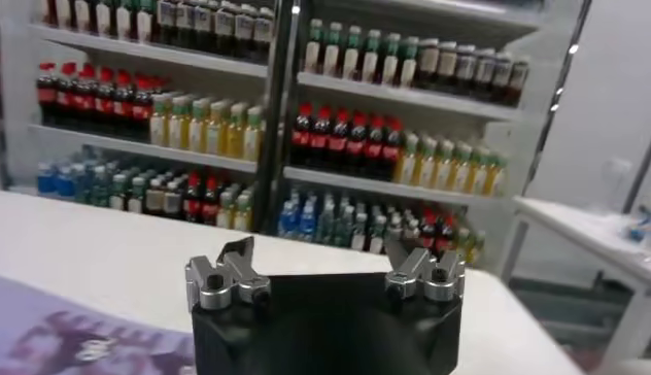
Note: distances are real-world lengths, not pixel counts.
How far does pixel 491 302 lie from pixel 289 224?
3.207 ft

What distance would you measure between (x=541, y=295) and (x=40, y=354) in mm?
2521

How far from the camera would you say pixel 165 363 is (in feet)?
0.936

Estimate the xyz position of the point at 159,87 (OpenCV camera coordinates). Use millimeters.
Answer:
(-670, -403, 1377)

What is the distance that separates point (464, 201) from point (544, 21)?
70.6cm

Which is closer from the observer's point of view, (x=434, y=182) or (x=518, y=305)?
(x=518, y=305)

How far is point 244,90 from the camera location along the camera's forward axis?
1.563 m

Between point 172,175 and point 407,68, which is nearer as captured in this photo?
point 407,68

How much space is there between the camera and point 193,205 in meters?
1.371

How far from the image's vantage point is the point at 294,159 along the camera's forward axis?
1.339 m

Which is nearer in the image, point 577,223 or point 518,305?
point 518,305

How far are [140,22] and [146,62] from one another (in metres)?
0.321

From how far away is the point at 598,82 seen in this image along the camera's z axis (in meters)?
1.838

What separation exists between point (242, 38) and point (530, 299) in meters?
2.162

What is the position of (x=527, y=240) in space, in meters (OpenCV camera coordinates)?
(1.235, 0.324, 2.057)

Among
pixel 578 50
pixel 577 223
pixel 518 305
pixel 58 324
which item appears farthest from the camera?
pixel 578 50

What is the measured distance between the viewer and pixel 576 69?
5.997 ft

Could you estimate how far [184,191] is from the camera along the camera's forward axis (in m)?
1.372

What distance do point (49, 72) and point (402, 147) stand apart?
4.500ft

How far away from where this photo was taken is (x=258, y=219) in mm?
1310

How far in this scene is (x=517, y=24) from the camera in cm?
123.4

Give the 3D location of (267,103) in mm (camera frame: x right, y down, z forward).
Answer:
(-200, -288, 1179)

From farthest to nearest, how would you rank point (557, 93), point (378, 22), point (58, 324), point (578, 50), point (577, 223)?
1. point (578, 50)
2. point (378, 22)
3. point (557, 93)
4. point (577, 223)
5. point (58, 324)
